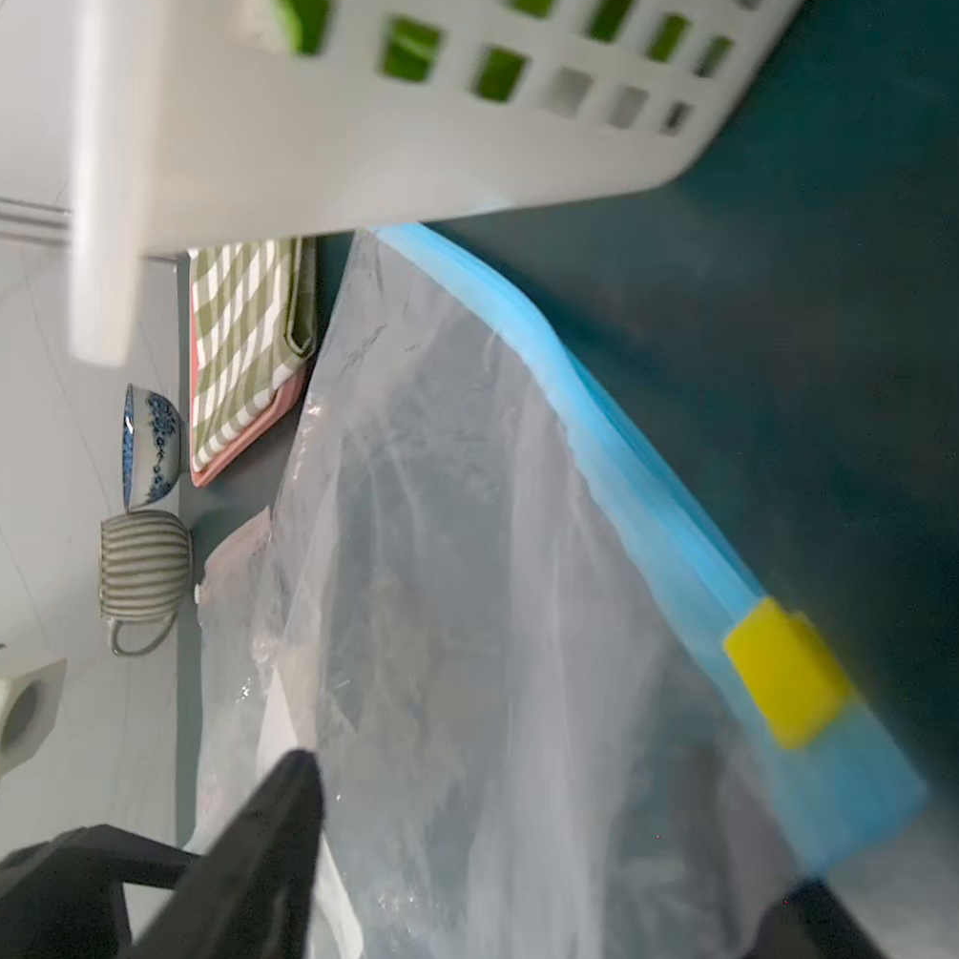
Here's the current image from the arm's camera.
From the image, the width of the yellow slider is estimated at 1.5 centimeters.
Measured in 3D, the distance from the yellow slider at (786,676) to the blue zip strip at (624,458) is 5.0 centimeters.
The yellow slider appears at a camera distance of 10.5 centimeters.
